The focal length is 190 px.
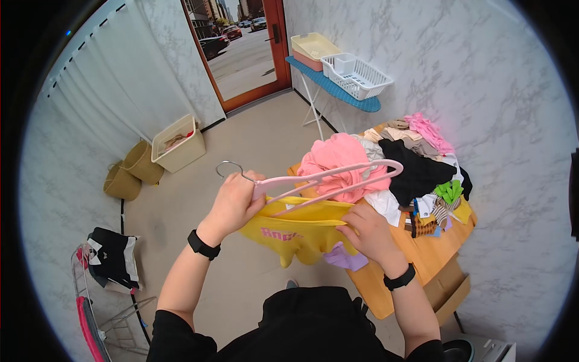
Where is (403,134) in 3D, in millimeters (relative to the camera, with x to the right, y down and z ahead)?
(447, -265, 700)

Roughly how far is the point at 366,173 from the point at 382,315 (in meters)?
0.563

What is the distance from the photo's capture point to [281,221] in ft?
1.247

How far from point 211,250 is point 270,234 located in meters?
0.180

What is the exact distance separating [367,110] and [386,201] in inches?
20.10

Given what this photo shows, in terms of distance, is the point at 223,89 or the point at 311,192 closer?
the point at 311,192

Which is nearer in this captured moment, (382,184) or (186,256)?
(186,256)

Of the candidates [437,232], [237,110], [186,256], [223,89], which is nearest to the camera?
[186,256]

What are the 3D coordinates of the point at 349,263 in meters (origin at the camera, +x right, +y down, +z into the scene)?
(0.172, 0.248, 0.624)

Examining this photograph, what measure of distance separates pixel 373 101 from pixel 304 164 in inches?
23.02

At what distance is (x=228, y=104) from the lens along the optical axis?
187.1cm

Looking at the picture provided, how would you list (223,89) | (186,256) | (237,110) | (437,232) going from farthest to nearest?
(237,110)
(223,89)
(437,232)
(186,256)

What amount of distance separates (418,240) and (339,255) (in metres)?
0.355

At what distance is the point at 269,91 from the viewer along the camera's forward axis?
6.636ft

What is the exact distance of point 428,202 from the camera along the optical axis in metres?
0.631

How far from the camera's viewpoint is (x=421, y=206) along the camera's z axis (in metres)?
0.641

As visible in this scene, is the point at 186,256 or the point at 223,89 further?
the point at 223,89

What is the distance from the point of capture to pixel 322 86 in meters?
0.981

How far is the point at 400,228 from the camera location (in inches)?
26.49

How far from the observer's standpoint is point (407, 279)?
0.276 metres

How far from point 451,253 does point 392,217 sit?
36.1 cm

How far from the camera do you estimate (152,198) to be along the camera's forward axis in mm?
1618

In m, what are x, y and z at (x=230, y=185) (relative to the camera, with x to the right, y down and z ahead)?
(-0.130, -0.017, 0.318)
